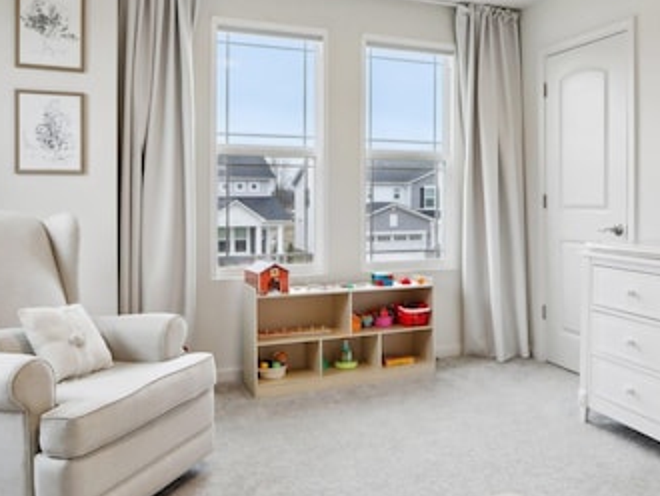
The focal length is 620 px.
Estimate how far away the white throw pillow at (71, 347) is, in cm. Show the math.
Opposite edges: (47, 306), (82, 376)
Real size ≈ 28.7 cm
Size in pixels = √((82 - 47)² + (376 - 306)²) = 78 px
Depth = focal length · real size / size in pixels = 620 · 28.7 / 78 = 228.1 cm
